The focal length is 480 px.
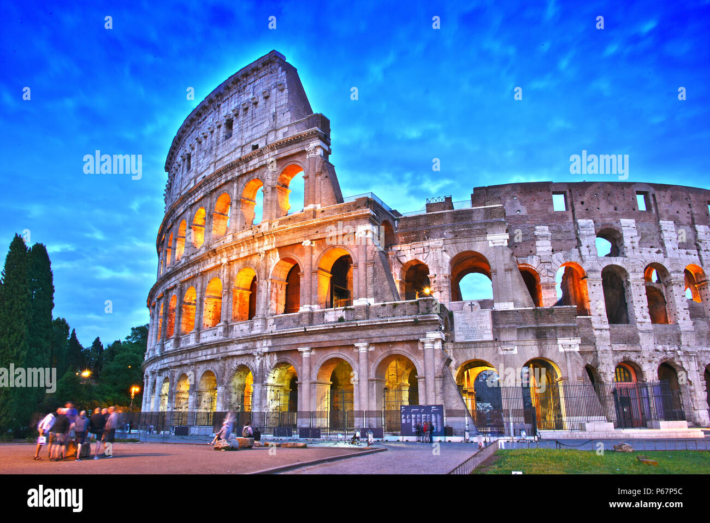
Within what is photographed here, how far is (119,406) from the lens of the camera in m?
40.1

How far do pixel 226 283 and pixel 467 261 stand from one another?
1357 centimetres

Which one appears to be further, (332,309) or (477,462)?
(332,309)

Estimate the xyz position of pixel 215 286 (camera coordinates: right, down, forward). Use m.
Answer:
(-8.23, 1.48, 28.06)

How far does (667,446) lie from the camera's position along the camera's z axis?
15.0m

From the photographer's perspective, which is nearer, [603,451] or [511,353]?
[603,451]

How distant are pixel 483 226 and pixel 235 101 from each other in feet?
57.9

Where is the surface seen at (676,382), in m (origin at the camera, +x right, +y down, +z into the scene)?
(16.86, 6.35, 24.91)

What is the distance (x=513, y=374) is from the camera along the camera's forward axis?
71.8 ft

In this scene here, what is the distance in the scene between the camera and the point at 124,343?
51.1 meters

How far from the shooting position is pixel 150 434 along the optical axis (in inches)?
1034

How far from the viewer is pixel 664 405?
2405cm

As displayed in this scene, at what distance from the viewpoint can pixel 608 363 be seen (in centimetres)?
2419

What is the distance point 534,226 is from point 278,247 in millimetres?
13976

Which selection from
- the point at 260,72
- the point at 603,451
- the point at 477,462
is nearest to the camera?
the point at 477,462

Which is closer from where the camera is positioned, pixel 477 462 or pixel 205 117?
pixel 477 462

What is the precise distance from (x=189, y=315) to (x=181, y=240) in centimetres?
592

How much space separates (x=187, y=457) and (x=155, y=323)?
2445 centimetres

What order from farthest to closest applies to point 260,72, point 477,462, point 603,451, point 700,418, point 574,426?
point 260,72, point 700,418, point 574,426, point 603,451, point 477,462

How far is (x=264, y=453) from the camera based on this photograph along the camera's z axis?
12.3m

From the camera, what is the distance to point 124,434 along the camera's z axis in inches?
850

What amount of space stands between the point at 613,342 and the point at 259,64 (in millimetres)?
25341

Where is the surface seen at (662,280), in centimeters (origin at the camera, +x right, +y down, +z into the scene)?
(1728, 108, 2675)
